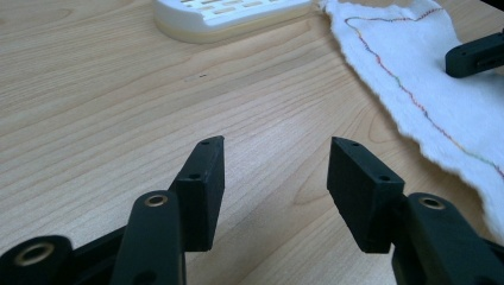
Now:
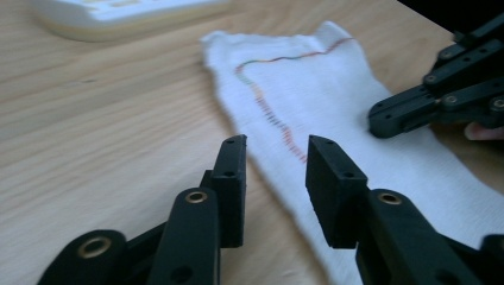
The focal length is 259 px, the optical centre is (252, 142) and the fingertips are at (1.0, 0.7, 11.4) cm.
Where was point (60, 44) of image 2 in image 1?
[176, 46]
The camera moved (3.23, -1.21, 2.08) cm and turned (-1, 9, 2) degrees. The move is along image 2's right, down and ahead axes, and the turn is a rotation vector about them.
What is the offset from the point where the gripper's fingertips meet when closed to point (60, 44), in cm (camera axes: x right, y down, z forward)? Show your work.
Match in image 1: (176, 46)
Lens distortion: small
Without the rotation = (176, 46) rotated by (1, -9, -2) degrees = (125, 38)
Disparity in x = 125 - 60 = 65 px
Pixels from centre = 125 - 252 = -127 px
Depth = (focal length * move right - pixels from centre * move ahead) / disparity = (259 * 3.23 - (-127) * 2.08) / 65 = (836.57 - (-264.16)) / 65 = 1100.73 / 65 = 16.9 cm
Right of the camera ≈ -12.7 cm
Down from the camera ≈ -6.5 cm
From the fingertips = (right, down, depth) - fingertips = (-12.7, -6.5, 16.9) - (1.0, 0.7, 11.4) = (-13.7, -7.2, 5.5) cm
Would the fingertips close on that exact spot? no
